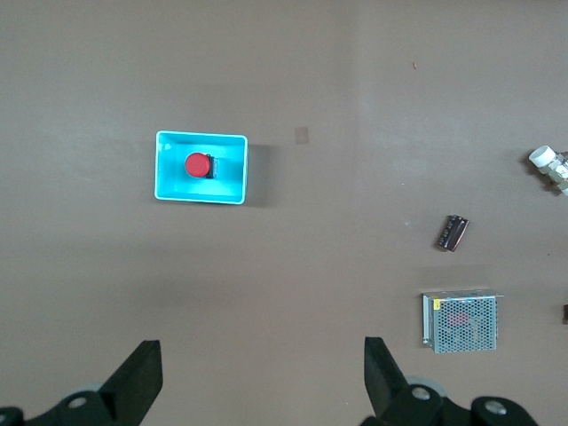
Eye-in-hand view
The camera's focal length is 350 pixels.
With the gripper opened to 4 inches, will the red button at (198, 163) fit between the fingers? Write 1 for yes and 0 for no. 1
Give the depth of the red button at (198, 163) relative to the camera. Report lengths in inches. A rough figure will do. 21 inches.
